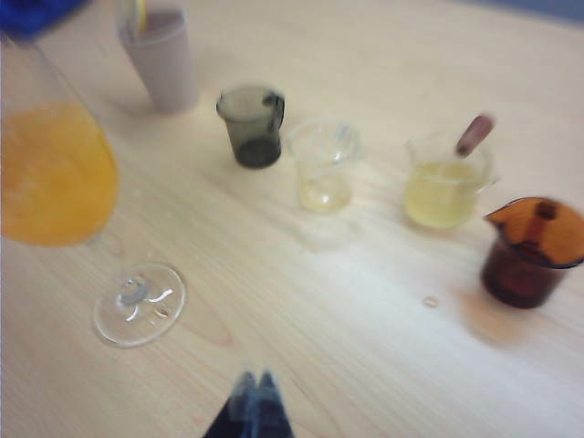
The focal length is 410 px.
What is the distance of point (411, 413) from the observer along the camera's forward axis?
0.265 metres

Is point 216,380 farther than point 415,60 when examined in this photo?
No

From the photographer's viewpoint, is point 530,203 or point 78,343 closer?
point 530,203

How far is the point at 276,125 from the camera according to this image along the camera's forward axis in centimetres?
39.9

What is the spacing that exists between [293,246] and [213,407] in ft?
0.454

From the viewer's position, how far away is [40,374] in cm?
30.4

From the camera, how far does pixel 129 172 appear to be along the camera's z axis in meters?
0.436

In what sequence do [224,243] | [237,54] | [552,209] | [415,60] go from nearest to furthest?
[552,209]
[224,243]
[415,60]
[237,54]

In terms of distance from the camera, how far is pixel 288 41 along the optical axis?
0.580 metres

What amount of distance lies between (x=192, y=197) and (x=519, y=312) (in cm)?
29.6

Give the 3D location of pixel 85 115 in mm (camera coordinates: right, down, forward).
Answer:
(-112, -54, 221)

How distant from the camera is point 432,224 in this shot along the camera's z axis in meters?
0.348

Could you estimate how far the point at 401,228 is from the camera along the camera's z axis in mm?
358

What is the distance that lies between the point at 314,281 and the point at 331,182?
0.366ft

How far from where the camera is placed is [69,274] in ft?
1.178

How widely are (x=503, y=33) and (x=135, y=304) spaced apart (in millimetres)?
543

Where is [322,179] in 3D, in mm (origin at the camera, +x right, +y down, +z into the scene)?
(25, -38, 405)

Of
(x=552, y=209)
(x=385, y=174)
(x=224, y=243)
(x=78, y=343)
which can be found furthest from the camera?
(x=385, y=174)

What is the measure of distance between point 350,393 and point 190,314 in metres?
0.135

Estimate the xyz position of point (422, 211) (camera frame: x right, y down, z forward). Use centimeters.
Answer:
(10.5, -0.5, 34.6)

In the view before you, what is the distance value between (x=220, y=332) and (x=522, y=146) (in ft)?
1.092

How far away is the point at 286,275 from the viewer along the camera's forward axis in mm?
339

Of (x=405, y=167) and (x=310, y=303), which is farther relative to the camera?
(x=405, y=167)
